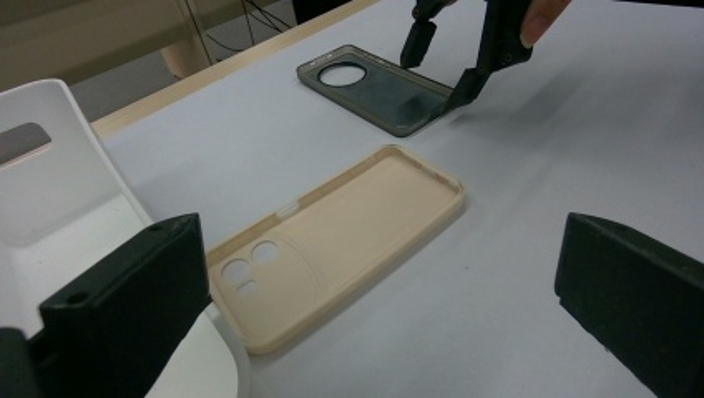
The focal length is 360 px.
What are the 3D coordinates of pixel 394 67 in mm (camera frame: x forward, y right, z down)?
(390, 46, -144)

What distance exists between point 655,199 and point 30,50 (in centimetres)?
173.4

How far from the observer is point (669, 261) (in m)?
0.063

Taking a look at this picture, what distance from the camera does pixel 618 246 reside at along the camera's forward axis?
0.071 metres

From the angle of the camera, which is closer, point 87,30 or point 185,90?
point 185,90

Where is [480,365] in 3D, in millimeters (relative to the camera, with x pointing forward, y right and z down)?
(173, 62, 81)

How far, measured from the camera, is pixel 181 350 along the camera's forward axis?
0.640 feet

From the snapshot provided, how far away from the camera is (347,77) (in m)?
0.397

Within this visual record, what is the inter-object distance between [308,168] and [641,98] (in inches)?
11.54

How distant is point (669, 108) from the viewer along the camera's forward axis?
0.968 feet

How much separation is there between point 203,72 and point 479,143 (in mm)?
397

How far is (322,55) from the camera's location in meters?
0.434

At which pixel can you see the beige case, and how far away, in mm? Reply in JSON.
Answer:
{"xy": [332, 241], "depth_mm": 237}

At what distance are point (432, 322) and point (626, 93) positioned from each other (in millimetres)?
285

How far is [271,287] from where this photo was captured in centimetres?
21.7

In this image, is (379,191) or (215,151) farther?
(215,151)

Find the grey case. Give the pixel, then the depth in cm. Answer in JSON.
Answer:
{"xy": [377, 88], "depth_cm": 36.2}

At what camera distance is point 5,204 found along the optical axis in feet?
0.831

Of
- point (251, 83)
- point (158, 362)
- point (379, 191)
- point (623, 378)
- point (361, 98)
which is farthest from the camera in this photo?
point (251, 83)
